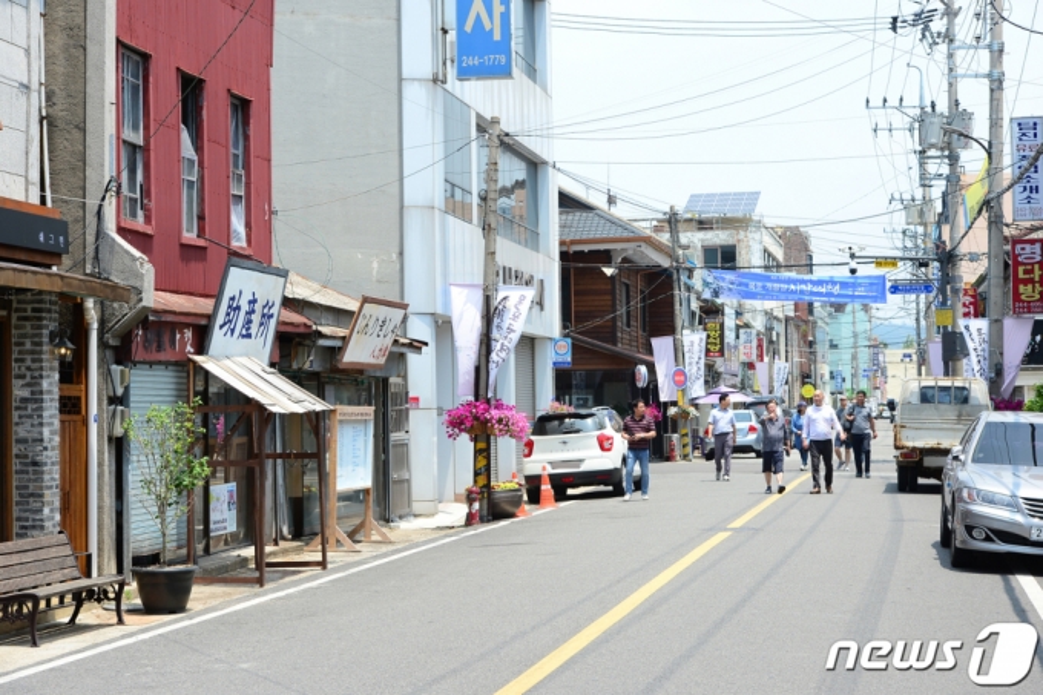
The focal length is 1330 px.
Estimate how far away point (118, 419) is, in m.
13.406
